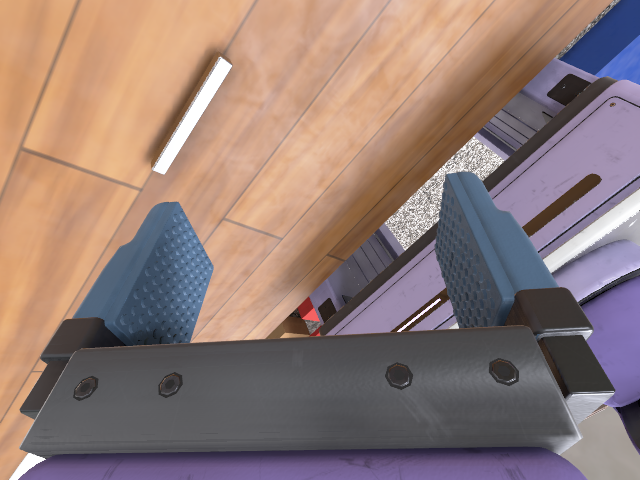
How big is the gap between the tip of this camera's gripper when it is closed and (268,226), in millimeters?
343

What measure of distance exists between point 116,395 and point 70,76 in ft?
1.00

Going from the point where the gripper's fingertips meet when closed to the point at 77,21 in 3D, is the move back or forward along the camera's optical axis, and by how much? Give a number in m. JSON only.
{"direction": "forward", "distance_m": 0.114}

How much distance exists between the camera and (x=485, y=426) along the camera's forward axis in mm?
52

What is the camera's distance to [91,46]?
10.18 inches

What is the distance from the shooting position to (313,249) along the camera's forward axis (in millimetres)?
541

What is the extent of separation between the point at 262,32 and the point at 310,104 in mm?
85

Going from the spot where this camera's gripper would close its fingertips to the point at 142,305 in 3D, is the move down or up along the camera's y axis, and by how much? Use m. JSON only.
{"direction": "down", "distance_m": 0.024}

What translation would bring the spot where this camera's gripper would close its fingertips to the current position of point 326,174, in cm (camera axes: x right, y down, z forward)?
(1.1, -8.1, 30.8)

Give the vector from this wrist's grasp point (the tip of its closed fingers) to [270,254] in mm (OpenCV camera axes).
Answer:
(-73, 27, 379)

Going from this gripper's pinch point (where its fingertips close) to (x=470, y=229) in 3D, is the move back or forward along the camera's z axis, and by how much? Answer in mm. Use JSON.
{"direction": "back", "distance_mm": 38}

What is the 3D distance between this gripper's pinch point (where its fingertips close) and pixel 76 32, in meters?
0.26

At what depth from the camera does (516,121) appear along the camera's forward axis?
74.0 centimetres

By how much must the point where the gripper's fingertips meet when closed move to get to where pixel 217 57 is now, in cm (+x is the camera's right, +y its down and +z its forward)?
(-8.5, -15.1, 15.5)

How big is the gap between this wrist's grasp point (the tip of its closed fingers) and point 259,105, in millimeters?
254

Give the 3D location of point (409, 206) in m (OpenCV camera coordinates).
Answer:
(0.483, -0.181, 1.807)

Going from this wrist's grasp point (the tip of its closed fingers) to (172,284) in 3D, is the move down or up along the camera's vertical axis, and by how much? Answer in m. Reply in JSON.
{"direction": "down", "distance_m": 0.021}

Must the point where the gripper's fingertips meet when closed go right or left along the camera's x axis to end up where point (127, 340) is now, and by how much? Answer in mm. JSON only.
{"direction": "left", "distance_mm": 51}

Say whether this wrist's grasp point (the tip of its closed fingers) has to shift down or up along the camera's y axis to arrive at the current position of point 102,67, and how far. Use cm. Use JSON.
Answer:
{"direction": "up", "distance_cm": 13.4}

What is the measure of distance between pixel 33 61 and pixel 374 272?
2.703ft
